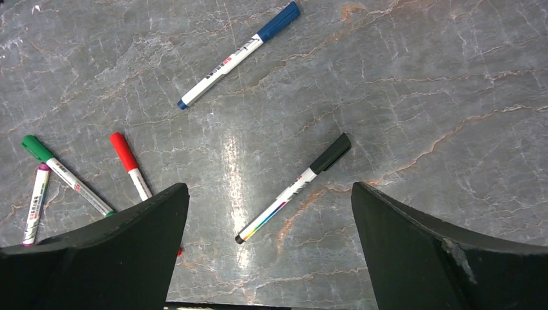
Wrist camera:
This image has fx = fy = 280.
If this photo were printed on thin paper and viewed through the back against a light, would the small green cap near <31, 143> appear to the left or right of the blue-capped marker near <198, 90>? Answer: Right
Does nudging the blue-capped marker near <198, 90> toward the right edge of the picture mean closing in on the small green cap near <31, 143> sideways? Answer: No
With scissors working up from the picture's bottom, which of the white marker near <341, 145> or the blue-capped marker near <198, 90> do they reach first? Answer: The white marker
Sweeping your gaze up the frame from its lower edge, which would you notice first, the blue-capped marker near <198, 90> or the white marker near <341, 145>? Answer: The white marker
